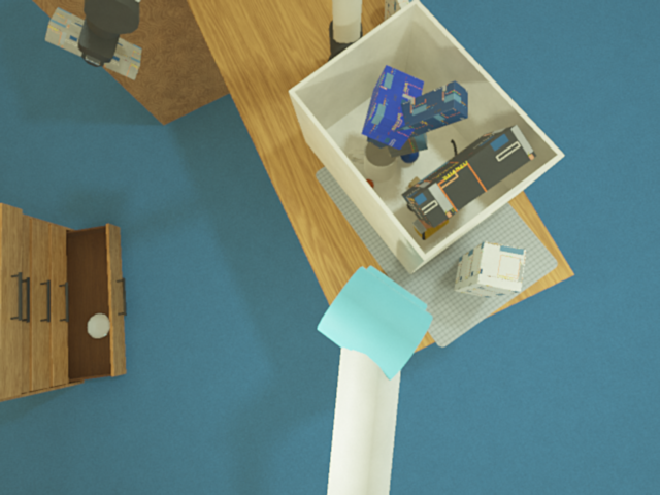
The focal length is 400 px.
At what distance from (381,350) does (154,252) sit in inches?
58.27

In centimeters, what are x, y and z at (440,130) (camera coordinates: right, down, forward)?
(25.8, -27.3, 94.1)

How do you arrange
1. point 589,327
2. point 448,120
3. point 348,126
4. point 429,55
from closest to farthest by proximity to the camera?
1. point 448,120
2. point 429,55
3. point 348,126
4. point 589,327

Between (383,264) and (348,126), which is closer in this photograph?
(383,264)

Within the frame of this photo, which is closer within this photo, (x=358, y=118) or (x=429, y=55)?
(x=429, y=55)

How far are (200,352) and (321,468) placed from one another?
2.143ft

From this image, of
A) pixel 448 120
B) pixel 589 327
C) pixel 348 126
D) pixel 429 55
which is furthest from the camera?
pixel 589 327

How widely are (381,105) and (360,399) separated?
48.4cm

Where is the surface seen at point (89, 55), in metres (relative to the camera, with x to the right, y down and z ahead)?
(-0.452, -0.361, 0.757)

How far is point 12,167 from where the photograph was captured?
1869 millimetres

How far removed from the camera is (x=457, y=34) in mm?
1786

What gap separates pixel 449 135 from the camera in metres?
0.94

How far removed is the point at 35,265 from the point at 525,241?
5.367 feet

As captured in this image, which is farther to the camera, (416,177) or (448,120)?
(416,177)

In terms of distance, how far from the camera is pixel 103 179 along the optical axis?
1817mm

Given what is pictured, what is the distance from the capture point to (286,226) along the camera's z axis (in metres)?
1.70

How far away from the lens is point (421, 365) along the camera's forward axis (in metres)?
1.56

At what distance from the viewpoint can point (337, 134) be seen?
0.96 m

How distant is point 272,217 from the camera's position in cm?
171.6

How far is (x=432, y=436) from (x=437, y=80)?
1.26 meters

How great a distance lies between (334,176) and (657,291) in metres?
1.41

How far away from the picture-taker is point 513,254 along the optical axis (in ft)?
2.28

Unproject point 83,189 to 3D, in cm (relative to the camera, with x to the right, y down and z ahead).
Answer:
(-111.3, -26.2, 181.8)
